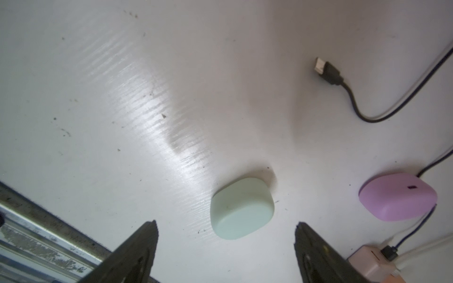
<question>Find the distance between the pink charger and the camera. Give it in mm.</question>
<answer>145 millimetres.</answer>
<question>For the pink charger, what's the left/right correction for the gripper, in mm?</question>
<answer>158 millimetres right.</answer>
